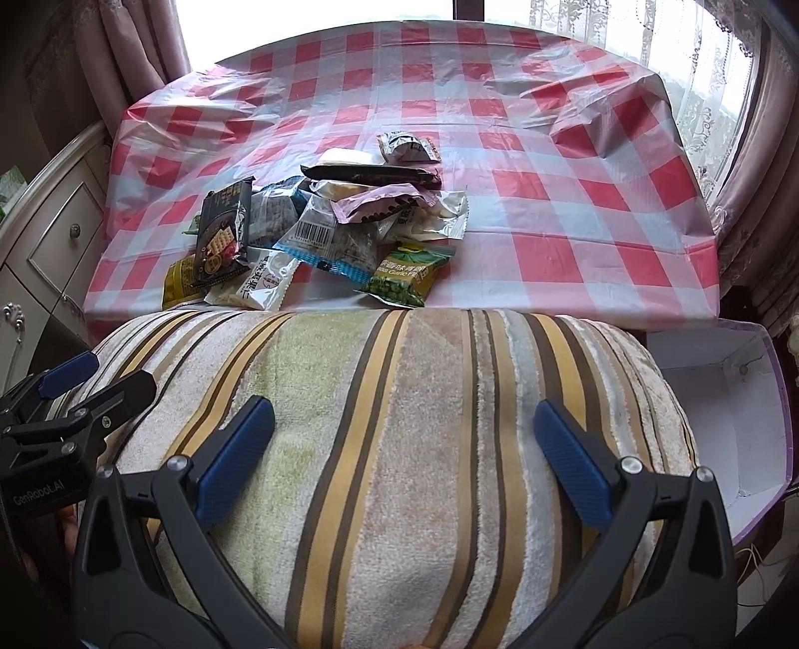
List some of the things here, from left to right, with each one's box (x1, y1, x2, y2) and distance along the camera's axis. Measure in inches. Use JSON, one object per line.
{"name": "striped cushion", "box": [58, 309, 697, 649], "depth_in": 3.2}
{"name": "red checkered tablecloth", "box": [85, 21, 719, 331], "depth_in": 13.4}
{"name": "yellow snack packet", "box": [162, 254, 204, 310], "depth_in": 9.1}
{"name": "black snack packet", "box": [194, 177, 254, 288], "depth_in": 9.0}
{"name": "white snack packet", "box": [205, 250, 300, 311], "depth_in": 8.8}
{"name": "clear blue snack packet", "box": [249, 176, 311, 248], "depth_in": 10.0}
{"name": "clear blue snack packet", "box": [273, 195, 379, 285], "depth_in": 8.5}
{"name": "white snack packet", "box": [311, 180, 373, 202], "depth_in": 9.5}
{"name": "white snack packet", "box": [316, 148, 384, 165], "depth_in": 12.6}
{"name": "pink snack packet", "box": [332, 183, 438, 224], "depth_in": 9.0}
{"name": "green snack packet", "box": [360, 240, 455, 308], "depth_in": 8.3}
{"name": "white snack packet", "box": [377, 131, 441, 164], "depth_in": 12.4}
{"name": "white snack packet", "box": [379, 191, 469, 243], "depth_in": 9.5}

